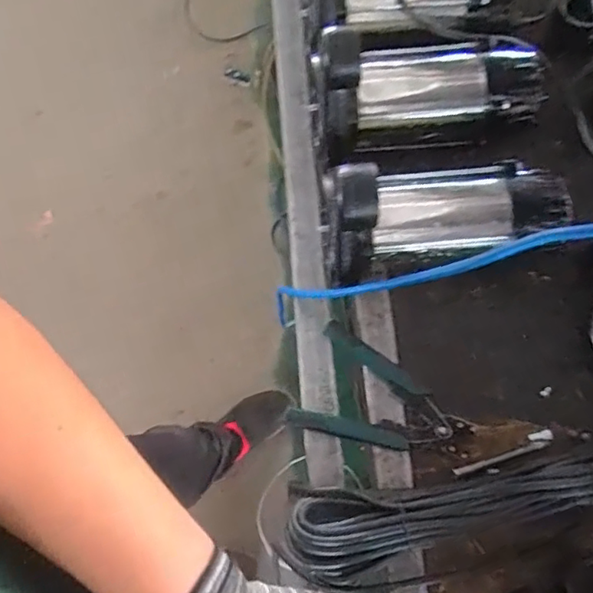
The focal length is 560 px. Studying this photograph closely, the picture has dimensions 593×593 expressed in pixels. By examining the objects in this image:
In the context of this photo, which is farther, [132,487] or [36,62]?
[36,62]

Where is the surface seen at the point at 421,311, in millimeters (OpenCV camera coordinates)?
(133, 16, 590)

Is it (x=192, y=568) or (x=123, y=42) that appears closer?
(x=192, y=568)

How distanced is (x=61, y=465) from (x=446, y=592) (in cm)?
39.7

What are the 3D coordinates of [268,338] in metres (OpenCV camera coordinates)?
(-0.068, 0.102, 1.359)

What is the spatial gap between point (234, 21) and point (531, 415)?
61.72 inches

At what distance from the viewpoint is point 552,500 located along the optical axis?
496mm

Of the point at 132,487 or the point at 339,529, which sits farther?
the point at 339,529

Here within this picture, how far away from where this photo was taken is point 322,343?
1.905ft

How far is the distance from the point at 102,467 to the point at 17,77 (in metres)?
1.856

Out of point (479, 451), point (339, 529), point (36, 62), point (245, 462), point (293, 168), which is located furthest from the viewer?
point (36, 62)

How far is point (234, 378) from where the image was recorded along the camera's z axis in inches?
52.59

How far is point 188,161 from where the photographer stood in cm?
159.8

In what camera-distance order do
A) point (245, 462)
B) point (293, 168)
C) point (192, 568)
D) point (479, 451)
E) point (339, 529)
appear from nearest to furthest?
point (192, 568) < point (339, 529) < point (479, 451) < point (293, 168) < point (245, 462)

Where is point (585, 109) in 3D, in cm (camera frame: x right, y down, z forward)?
(32.6, -21.1, 62.8)

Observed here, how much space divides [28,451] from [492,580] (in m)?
0.435

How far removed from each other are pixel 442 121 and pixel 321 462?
377 mm

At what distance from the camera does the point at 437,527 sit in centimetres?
48.7

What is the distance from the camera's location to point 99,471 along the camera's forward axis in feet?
0.942

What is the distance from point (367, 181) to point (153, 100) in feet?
4.825

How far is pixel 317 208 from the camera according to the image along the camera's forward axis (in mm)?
613

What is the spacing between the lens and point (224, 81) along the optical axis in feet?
5.257

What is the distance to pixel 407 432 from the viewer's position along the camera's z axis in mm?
547
